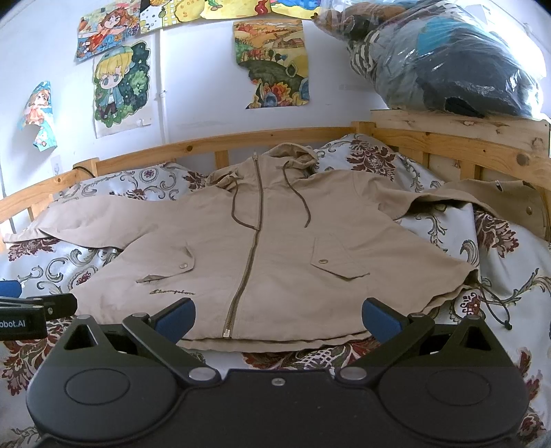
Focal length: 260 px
[INFO] the spot at (415, 278) z-depth: 30.3 cm.
[INFO] the spot at (149, 209) farther than the spot at (120, 303) by: 31.8 cm.
[INFO] the spot at (381, 356) camera distance: 6.1 cm.
[INFO] lens-to-spot at (430, 207) distance: 39.8 cm.
[INFO] direct distance the spot at (381, 356)–the spot at (332, 32): 89.7 cm.
[INFO] distance camera to the spot at (332, 32): 61.8 cm.
[INFO] the spot at (111, 247) depth from viewpoint: 49.3 cm.
